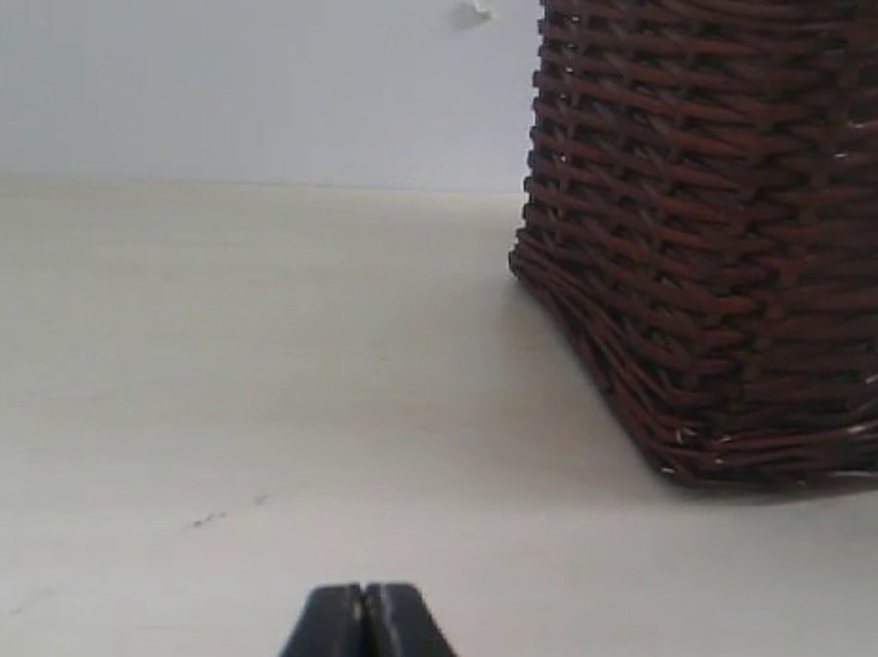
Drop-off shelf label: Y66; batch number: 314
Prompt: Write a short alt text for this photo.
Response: Wicker basket on a pale surface, seen above gripper tips

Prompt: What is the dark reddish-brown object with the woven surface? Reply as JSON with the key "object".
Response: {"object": "wicker basket"}

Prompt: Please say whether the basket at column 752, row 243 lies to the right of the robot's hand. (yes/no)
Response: Yes.

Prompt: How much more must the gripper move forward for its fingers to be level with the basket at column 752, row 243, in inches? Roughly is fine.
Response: 10

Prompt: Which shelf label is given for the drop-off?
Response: The drop-off shelf label is Y66.

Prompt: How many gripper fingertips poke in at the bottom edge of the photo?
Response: There are two gripper fingertips at the bottom edge.

